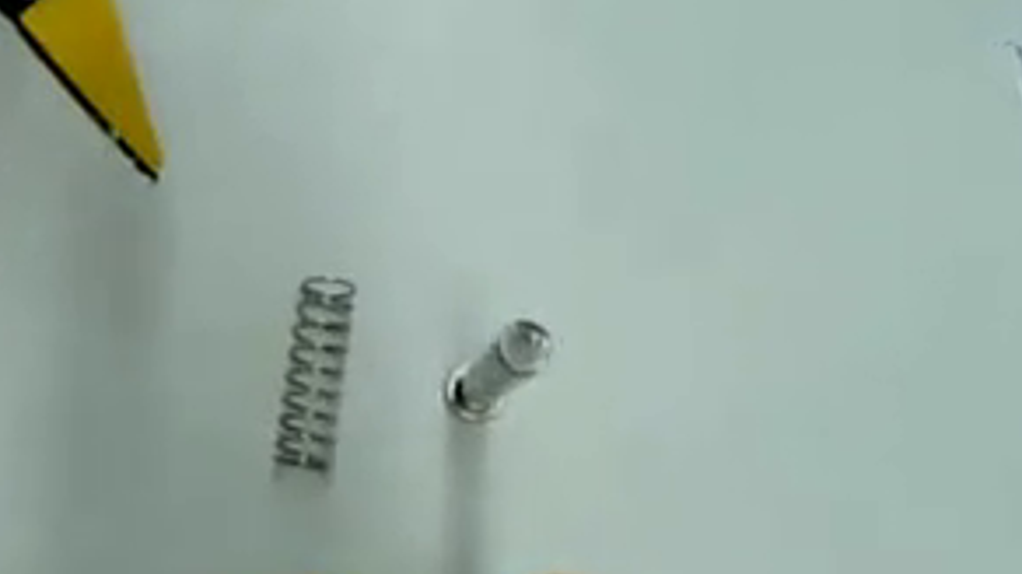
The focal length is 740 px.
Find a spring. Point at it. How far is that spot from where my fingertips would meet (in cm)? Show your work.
Where the fingertips would meet: at (472, 573), depth ≈ 12.5 cm
Spring: at (323, 299), depth ≈ 20.6 cm
Forward = object depth − fingertip depth = 20.6 − 12.5 = 8.1 cm
Right of the fingertips ≈ -4.0 cm
Down from the fingertips ≈ -4.4 cm
Distance = √(forward² + right² + down²) = √(8.1² + (-4.0)² + (-4.4)²) = 10.0 cm
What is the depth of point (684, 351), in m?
0.220
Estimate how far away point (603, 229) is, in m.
0.231
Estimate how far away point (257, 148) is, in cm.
22.2
